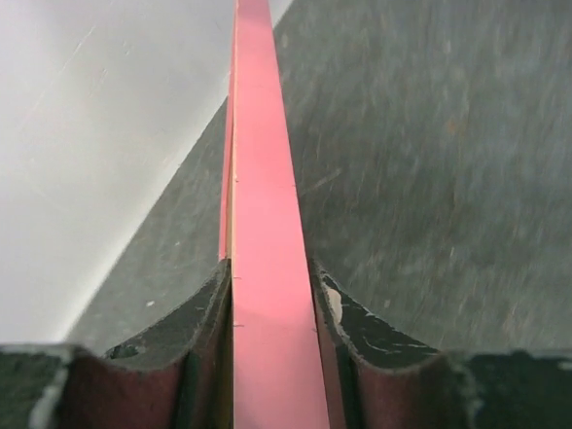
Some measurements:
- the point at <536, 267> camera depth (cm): 35.7
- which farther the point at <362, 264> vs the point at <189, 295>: point at <189, 295>
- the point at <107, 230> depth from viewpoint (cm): 73.7
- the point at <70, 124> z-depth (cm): 65.4
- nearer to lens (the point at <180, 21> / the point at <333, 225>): point at <333, 225>
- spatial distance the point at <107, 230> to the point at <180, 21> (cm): 38.5
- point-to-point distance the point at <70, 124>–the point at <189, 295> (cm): 33.6
